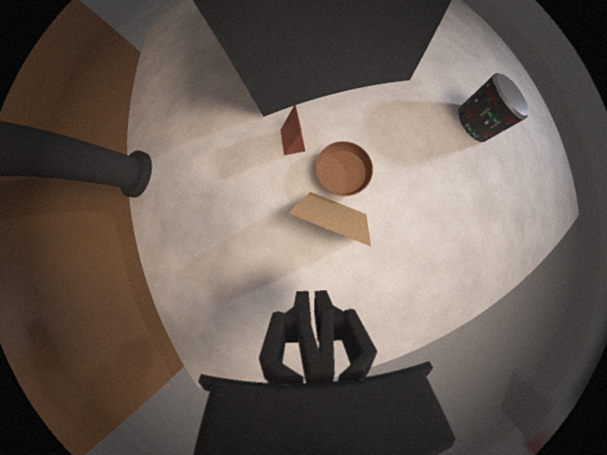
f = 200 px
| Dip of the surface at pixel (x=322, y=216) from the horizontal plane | 66° |
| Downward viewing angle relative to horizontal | 84° |
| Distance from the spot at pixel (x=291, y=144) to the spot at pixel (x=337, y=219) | 10.7 centimetres |
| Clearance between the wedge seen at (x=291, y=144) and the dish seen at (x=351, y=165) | 2.2 centimetres |
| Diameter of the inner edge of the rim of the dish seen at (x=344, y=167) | 6.7 centimetres |
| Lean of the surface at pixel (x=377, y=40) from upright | 0° |
